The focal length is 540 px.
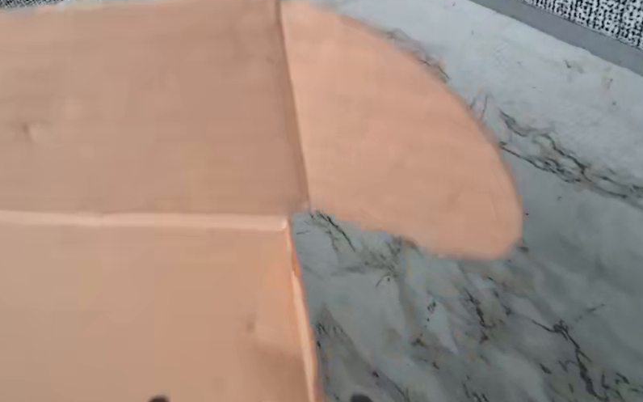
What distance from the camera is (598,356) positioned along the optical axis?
22.9 cm

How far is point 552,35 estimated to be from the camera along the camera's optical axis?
0.337 meters

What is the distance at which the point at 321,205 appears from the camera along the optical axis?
8.7 centimetres

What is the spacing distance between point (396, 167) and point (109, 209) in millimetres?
53

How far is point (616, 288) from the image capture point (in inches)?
9.50

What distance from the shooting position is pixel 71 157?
89mm

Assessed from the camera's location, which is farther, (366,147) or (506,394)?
(506,394)

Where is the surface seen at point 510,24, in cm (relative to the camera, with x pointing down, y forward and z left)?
(-10.8, 35.3, -11.9)

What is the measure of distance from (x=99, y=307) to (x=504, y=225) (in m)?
0.084

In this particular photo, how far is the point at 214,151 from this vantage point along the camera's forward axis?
8.3cm

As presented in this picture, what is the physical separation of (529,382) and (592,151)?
11.5 centimetres

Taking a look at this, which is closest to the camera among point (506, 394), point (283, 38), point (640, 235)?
point (283, 38)

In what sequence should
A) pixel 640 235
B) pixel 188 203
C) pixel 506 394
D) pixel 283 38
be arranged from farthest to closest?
pixel 640 235, pixel 506 394, pixel 188 203, pixel 283 38

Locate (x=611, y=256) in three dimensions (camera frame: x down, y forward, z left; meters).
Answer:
(0.019, 0.249, -0.119)

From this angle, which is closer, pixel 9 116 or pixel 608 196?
pixel 9 116

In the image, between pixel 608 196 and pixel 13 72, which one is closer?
pixel 13 72

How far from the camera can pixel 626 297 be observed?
23.8cm

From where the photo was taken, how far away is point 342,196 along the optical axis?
0.084 meters

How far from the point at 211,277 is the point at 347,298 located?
17.0 cm

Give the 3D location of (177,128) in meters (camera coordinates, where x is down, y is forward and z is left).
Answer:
(-0.011, 0.081, 0.023)

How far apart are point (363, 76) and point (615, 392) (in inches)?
7.70

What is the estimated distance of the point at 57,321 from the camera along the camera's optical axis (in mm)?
122

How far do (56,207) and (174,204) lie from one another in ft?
0.080
